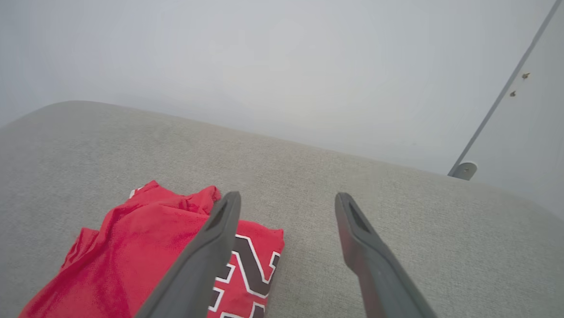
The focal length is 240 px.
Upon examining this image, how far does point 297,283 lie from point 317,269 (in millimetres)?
26

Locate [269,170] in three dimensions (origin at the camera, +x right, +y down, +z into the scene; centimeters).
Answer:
(-1.9, 1.9, 36.6)

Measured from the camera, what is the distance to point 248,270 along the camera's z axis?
21.4cm

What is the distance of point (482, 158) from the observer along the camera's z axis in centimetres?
56.5

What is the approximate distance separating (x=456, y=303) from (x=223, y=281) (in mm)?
231

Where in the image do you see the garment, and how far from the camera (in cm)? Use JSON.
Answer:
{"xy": [135, 254], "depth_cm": 22.4}

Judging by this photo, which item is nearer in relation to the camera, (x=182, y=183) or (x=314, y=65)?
(x=182, y=183)

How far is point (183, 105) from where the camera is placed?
0.67 m

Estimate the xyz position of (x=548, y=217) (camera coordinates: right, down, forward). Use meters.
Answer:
(0.392, 0.087, 0.334)

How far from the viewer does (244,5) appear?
0.46 m

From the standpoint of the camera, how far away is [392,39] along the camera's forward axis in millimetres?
422

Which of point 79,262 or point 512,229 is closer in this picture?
point 79,262

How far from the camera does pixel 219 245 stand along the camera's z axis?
3.27 inches

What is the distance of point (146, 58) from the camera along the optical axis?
609 mm

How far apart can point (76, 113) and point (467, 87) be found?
796mm

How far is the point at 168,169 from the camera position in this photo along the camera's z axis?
0.36 meters

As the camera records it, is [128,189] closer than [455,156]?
Yes

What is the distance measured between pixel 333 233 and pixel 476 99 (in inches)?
15.61
